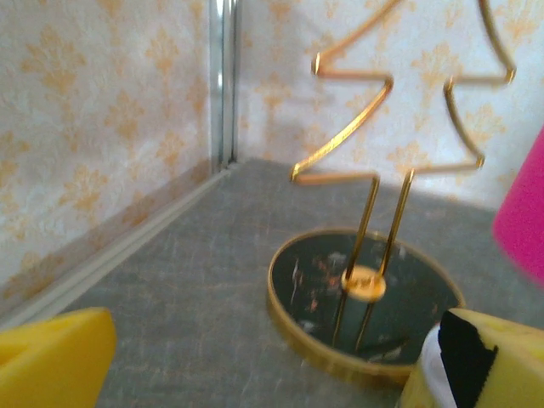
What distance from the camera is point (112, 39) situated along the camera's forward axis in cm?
33.1

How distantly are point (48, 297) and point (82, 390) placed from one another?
0.746 ft

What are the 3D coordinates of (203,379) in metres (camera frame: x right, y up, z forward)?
(-0.041, -0.111, 0.212)

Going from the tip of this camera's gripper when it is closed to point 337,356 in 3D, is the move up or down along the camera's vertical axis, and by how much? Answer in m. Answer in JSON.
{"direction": "down", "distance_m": 0.062}

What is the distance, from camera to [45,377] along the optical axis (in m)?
0.071

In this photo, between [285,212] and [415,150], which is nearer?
[285,212]

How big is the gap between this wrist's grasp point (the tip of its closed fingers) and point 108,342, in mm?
47

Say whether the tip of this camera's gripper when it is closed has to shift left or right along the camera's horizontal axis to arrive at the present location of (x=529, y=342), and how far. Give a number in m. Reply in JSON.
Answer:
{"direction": "right", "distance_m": 0.053}

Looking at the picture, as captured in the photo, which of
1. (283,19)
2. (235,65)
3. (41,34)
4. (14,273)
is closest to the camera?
(41,34)

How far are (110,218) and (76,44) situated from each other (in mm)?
184

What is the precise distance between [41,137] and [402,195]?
0.303 meters

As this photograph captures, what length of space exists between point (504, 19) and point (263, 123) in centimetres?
32.9

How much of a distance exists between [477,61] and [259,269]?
0.357 meters

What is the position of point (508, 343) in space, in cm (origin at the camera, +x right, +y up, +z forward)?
(5.0, -2.9, 6.8)

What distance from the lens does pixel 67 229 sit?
0.340 metres

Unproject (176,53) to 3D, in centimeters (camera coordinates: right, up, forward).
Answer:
(-11.6, 19.1, 42.0)

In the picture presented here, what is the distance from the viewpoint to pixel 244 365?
0.728 ft

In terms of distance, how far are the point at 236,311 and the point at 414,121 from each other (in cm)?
35.2

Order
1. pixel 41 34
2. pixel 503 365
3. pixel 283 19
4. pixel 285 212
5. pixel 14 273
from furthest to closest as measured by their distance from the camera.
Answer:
pixel 283 19 > pixel 285 212 > pixel 14 273 > pixel 41 34 > pixel 503 365

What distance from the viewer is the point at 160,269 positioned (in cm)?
29.7

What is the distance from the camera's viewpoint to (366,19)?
0.424 metres

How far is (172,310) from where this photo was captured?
25.8 centimetres

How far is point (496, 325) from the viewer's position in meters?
0.077

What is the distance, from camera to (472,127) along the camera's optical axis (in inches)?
16.78

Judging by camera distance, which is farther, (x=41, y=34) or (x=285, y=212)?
(x=285, y=212)

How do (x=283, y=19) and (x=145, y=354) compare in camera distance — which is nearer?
(x=145, y=354)

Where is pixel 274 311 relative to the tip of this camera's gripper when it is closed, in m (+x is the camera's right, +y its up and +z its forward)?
(0.004, -0.044, 0.151)
